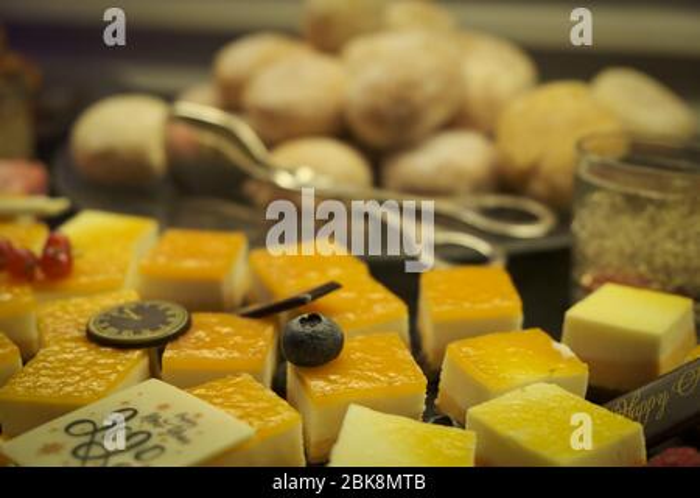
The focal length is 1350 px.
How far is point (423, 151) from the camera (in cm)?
51.7
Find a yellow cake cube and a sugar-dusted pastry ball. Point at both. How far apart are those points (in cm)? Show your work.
Yellow cake cube: at (553, 431), depth: about 33.3 cm
Sugar-dusted pastry ball: at (548, 137), depth: about 50.8 cm
Gap across the image: about 9.0 cm
Depth gap = 50.8 - 33.3 = 17.5 cm
Straight-line distance = sqrt(gap across the image^2 + depth gap^2) = sqrt(9.0^2 + 17.5^2) = 19.7 cm
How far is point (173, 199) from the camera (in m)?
0.53
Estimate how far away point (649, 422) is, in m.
0.35
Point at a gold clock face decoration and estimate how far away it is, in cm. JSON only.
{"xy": [139, 324], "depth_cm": 38.1}
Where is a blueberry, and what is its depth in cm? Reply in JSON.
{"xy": [311, 340], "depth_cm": 36.0}
